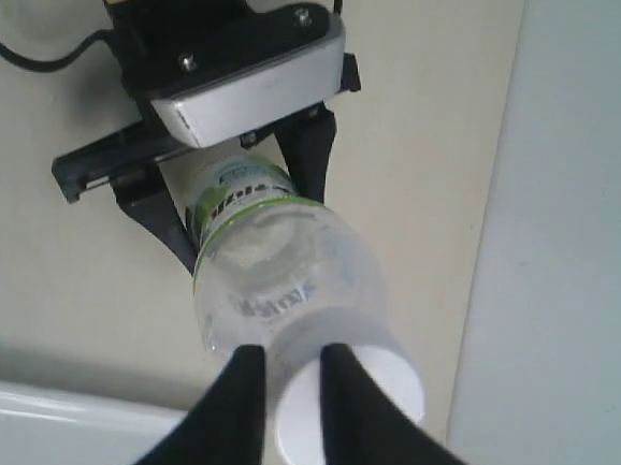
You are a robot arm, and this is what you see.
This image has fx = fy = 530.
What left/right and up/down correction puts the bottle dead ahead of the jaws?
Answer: 0.001 m left, 0.008 m up.
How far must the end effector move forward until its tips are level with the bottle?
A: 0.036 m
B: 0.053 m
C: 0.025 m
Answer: A: 0.036 m
